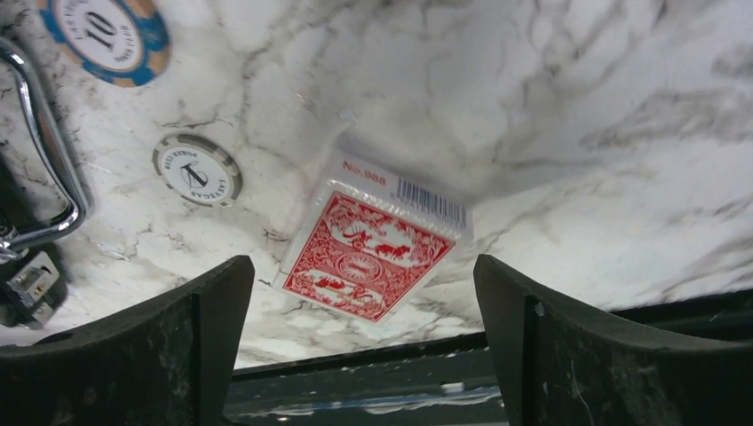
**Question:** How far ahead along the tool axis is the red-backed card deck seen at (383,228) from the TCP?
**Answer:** That'd be 1.7 cm.

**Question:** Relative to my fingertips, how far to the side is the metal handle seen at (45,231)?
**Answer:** Just about 16.4 cm to the left.

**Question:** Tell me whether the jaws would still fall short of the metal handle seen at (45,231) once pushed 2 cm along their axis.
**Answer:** yes

